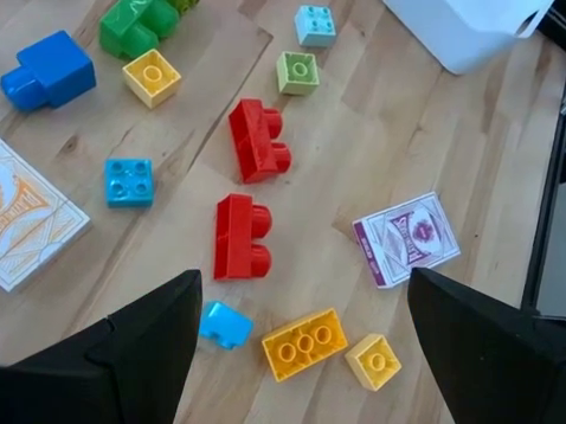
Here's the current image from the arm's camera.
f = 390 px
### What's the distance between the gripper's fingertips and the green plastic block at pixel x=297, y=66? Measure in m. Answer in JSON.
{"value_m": 0.289}

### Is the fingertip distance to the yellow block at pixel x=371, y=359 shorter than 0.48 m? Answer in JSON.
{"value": true}

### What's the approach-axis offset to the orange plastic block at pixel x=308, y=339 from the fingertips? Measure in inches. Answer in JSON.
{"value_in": 5.9}

